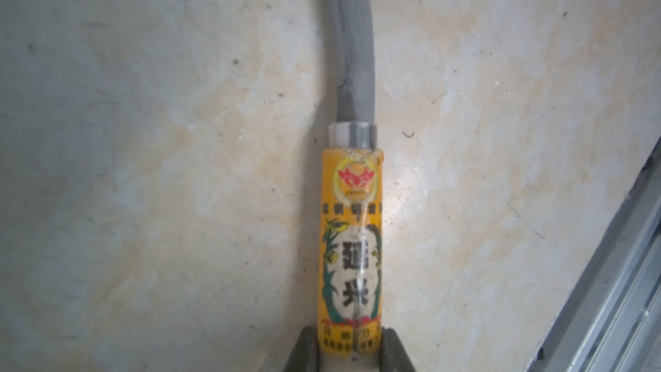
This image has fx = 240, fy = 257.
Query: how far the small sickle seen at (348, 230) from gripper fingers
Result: 1.8 inches
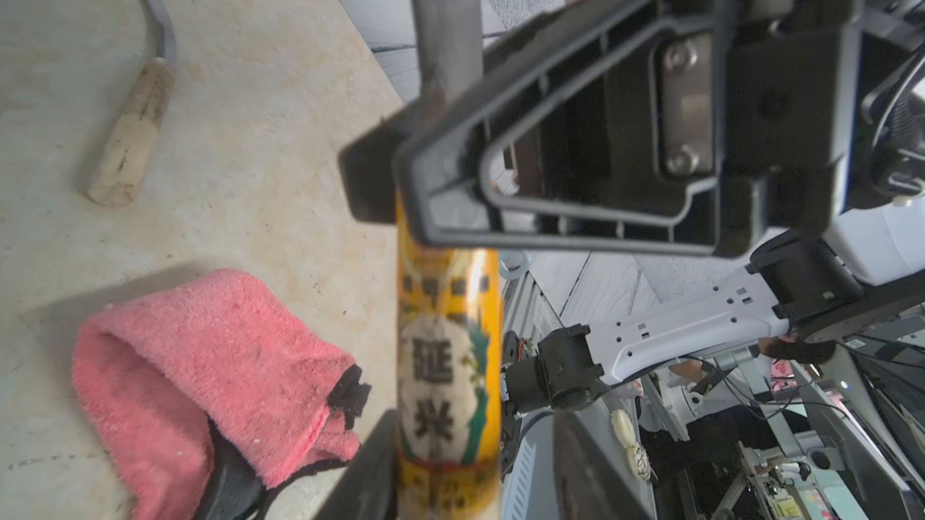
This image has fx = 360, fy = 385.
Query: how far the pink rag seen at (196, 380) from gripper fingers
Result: 6.9 inches
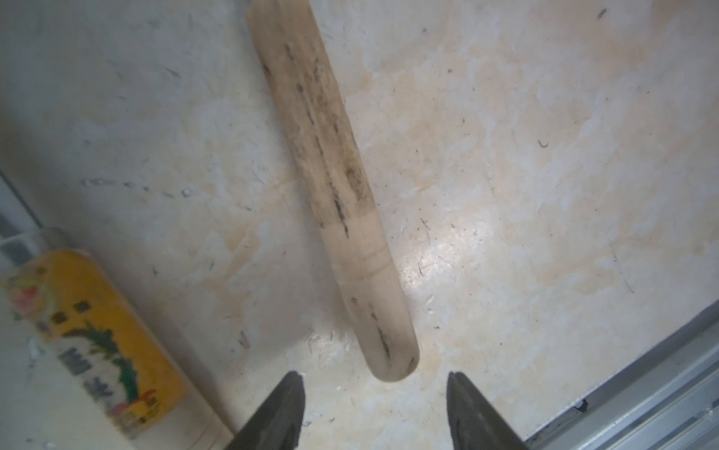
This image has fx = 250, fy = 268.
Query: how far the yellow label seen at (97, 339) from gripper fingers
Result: 3.6 inches
